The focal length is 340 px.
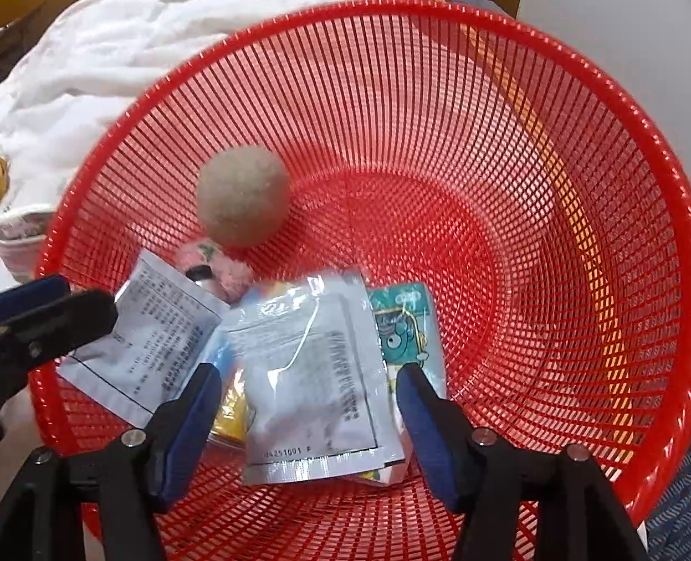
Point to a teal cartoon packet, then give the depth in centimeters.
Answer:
(404, 328), 17.3 centimeters

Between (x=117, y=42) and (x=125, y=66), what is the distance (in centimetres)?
21.7

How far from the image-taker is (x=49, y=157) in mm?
205

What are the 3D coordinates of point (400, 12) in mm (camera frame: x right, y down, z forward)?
(38, -160, 157)

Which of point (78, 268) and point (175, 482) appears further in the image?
point (78, 268)

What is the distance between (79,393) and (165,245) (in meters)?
0.124

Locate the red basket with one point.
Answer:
(655,217)

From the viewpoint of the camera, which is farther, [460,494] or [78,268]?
[78,268]

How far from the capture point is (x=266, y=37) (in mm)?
179

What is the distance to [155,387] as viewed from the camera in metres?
0.144

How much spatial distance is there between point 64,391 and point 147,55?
0.399 metres

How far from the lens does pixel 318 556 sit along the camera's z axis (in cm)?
11.9

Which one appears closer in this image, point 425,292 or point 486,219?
point 425,292

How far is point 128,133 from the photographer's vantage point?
0.594 feet

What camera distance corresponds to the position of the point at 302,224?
24.1 cm

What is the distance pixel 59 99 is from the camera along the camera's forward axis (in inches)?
9.79

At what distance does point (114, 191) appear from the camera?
185 mm

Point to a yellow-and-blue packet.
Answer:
(229, 405)

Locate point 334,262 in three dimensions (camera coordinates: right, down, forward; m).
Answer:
(-0.007, -0.012, 0.228)

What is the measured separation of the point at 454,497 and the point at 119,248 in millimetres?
225
